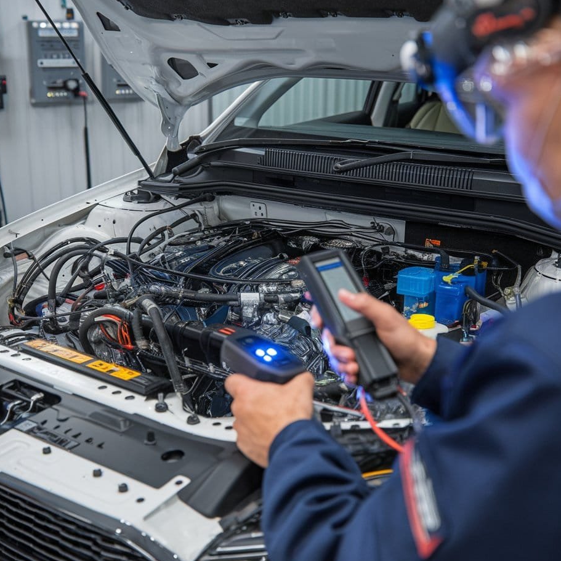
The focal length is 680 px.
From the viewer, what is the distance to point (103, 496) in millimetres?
1274

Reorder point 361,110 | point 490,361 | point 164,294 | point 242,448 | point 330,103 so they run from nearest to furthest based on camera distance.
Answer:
point 490,361
point 242,448
point 164,294
point 361,110
point 330,103

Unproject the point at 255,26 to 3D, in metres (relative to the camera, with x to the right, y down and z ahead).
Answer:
(-0.07, -0.77, 2.05)

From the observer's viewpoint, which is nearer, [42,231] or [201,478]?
[201,478]

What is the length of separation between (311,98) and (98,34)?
13.5ft

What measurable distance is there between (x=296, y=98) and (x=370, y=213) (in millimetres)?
4160

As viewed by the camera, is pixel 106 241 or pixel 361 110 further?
pixel 361 110

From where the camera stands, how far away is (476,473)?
2.31 ft

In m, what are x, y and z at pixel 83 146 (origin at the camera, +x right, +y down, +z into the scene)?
(-1.66, -1.13, 5.68)

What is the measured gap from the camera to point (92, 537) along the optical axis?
1.26 m

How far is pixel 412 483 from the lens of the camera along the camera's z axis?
76 centimetres

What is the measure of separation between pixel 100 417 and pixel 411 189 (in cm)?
124

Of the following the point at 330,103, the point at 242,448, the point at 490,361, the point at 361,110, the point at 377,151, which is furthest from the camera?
the point at 330,103

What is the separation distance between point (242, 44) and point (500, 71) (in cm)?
152

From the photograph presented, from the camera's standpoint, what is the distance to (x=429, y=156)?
223cm

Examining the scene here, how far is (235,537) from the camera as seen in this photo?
1.18 meters

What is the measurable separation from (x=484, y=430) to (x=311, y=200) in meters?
1.71

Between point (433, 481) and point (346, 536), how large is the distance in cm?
14

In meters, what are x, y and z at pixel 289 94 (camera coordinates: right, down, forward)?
(0.08, -1.60, 5.84)

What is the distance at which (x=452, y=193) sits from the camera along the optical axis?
6.97ft

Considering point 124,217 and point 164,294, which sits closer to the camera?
point 164,294

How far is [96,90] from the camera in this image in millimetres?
2347

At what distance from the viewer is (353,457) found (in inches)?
49.5
